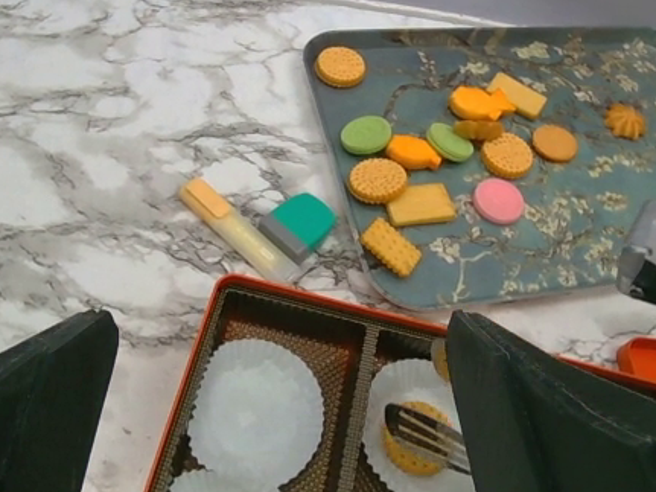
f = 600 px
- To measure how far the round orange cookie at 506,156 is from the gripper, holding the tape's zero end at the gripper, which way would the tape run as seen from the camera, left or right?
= right
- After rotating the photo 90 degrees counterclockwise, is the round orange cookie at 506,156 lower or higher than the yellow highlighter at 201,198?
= higher
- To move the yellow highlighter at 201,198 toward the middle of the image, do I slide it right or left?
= right
